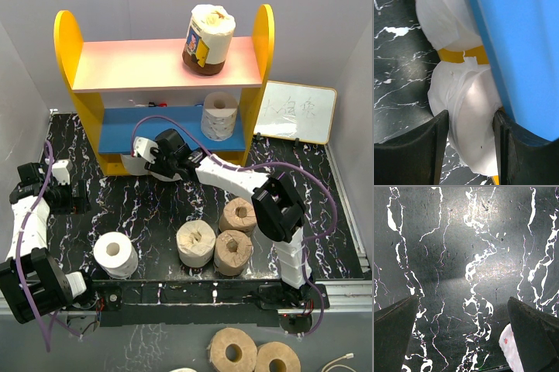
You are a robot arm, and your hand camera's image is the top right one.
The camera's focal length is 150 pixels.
**Question:** What is the fingertip distance to the white roll near (468,98)? Answer in centimeters. Use a full sentence.
**Answer:** The gap from the gripper tips to the white roll near (468,98) is around 2.7 centimeters.

